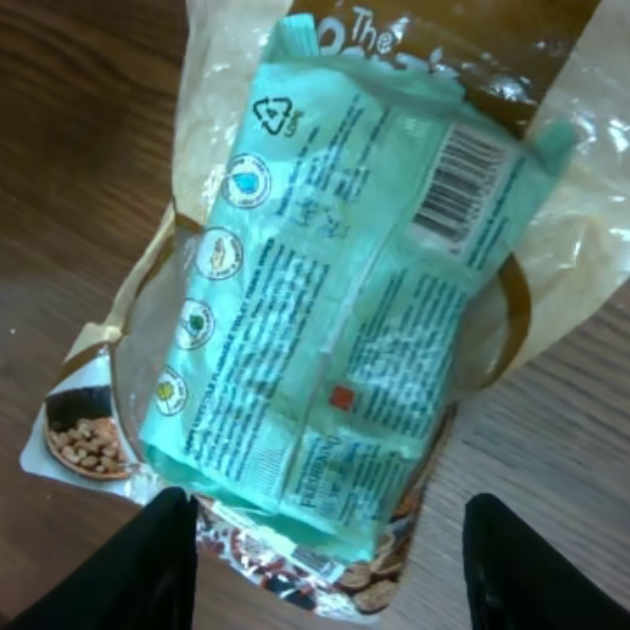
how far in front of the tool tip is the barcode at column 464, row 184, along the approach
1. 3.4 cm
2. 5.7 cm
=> 2.
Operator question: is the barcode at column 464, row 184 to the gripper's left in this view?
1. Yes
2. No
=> 2.
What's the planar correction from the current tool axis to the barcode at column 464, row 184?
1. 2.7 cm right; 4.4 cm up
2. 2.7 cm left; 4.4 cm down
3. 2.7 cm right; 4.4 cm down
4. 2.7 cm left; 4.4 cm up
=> 1.
